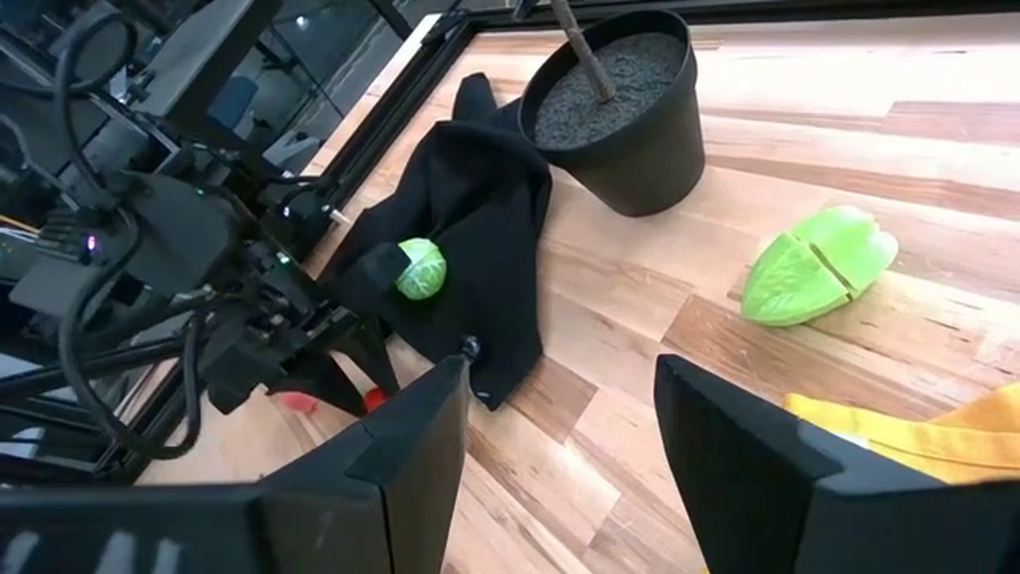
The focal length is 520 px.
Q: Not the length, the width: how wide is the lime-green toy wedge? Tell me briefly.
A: Close to 47 mm.
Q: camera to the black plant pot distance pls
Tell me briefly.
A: That's 331 mm.
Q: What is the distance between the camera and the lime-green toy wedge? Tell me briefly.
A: 258 mm or so.
